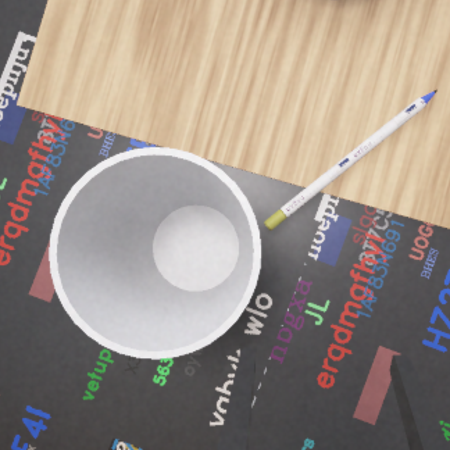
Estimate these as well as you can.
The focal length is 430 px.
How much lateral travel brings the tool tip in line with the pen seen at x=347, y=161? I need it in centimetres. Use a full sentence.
In the left-right direction, the pen seen at x=347, y=161 is displaced from the claw by 3.0cm right.

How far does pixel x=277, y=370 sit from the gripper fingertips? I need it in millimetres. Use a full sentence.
The gap from the gripper tips to pixel x=277, y=370 is around 197mm.

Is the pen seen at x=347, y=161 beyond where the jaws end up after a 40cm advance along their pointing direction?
Nope.

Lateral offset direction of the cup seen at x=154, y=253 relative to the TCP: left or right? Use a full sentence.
In this image, the cup seen at x=154, y=253 sits on the gripper's left.

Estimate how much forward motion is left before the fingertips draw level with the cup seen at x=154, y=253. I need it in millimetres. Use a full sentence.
In the gripper's forward direction, the gap from the tips to the cup seen at x=154, y=253 measures 165mm.

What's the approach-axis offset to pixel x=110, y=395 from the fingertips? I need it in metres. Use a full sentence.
Moving straight along its axis, the tool tip reaches the level of pixel x=110, y=395 after 0.124m.

